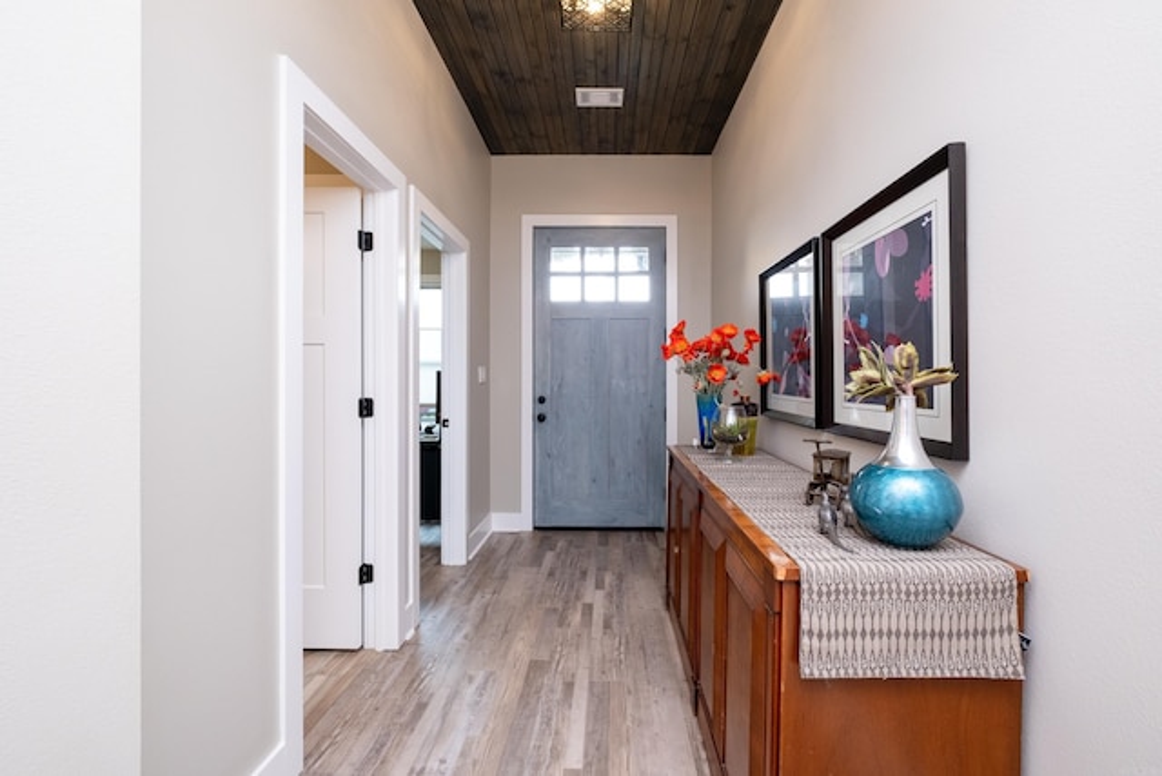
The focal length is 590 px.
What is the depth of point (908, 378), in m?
1.139
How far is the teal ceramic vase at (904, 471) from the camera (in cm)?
108.5
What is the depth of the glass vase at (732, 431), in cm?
246.9
